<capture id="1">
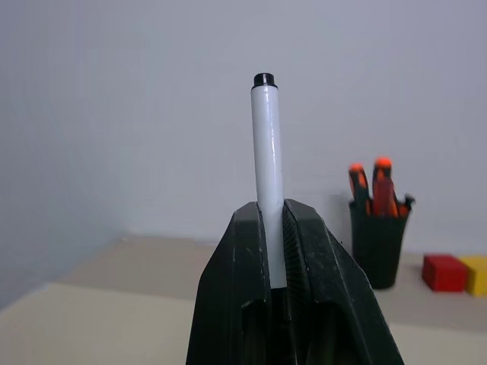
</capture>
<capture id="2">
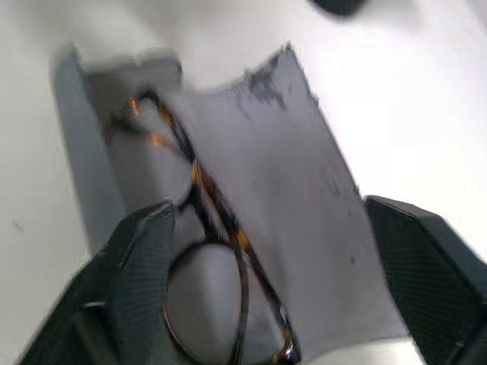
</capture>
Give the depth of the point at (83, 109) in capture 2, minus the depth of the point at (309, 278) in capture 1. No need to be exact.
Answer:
46 millimetres
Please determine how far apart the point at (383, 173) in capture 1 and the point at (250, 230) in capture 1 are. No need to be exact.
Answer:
381 millimetres
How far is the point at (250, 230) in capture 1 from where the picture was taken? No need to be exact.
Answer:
75 millimetres
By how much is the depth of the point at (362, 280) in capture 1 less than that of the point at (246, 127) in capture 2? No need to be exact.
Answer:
108 millimetres
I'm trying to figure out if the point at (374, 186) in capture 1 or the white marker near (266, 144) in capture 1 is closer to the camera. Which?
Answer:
The white marker near (266, 144) in capture 1
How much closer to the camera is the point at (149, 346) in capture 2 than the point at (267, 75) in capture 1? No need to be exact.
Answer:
24 millimetres
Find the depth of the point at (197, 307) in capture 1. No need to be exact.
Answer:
60 millimetres
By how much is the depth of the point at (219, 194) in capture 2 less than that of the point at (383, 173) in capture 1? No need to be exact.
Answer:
255 millimetres
